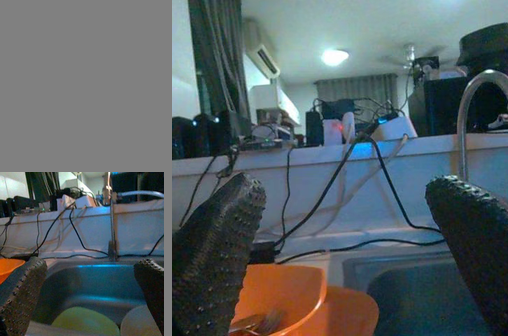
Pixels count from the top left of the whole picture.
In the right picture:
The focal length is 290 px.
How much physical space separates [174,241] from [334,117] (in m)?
0.618

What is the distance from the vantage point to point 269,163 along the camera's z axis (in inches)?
23.76

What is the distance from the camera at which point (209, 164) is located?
0.605 meters

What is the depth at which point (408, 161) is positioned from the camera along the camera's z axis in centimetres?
61.5

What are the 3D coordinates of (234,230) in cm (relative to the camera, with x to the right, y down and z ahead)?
(-2.9, 1.7, 7.7)

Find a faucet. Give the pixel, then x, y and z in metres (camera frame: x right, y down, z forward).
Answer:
(463, 126), at (0.239, -0.081, 0.564)

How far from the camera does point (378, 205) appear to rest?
0.627 metres

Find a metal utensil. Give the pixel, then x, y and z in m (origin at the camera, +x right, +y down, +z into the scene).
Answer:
[258,322], at (-0.102, 0.193, 0.346)

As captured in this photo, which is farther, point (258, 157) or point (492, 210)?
point (258, 157)

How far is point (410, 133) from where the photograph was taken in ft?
1.922

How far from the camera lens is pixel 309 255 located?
0.608m

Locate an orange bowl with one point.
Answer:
(284, 293)

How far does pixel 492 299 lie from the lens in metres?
0.070

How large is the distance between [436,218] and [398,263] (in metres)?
0.481

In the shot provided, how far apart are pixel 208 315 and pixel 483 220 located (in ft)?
0.232

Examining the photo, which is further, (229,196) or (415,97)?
(415,97)

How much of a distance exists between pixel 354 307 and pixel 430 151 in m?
0.359

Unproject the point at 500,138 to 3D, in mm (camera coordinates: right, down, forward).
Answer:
(333, -61, 602)

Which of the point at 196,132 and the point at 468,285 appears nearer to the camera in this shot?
the point at 468,285

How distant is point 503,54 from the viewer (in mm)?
744
